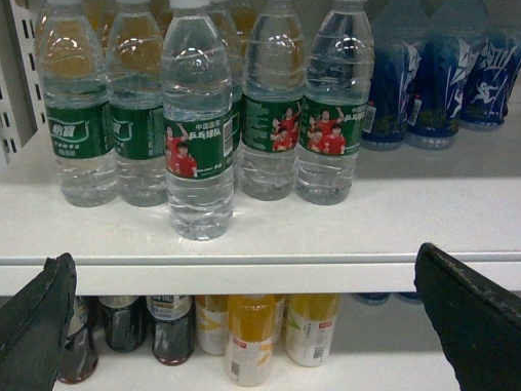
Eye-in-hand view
How far should you strafe to line up with the bottle seen at (337, 79), in m? Answer: 0.111 meters to the right to line up with the bottle seen at (337, 79).
the depth at the bottle seen at (337, 79), in m? Answer: Roughly 0.380 meters.
